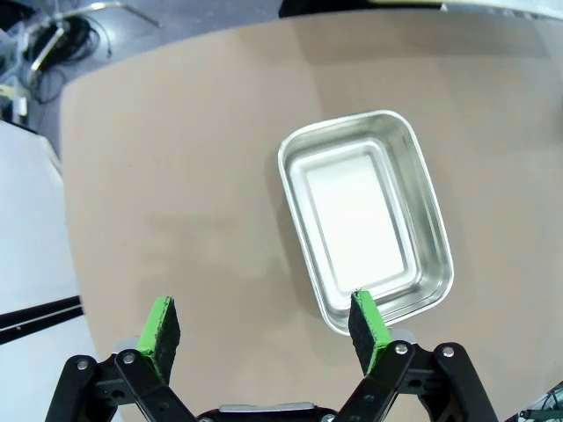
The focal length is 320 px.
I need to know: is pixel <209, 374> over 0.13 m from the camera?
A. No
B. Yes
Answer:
B.
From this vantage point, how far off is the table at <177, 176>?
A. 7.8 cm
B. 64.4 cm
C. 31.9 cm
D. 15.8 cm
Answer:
C.
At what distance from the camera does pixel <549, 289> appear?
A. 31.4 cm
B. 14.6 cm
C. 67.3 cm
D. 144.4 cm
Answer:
A.
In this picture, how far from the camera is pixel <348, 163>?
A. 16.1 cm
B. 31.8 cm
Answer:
B.
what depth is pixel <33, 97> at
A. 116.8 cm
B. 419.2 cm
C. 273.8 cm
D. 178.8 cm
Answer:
A.
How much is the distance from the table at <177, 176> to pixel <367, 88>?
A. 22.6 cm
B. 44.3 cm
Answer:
A.
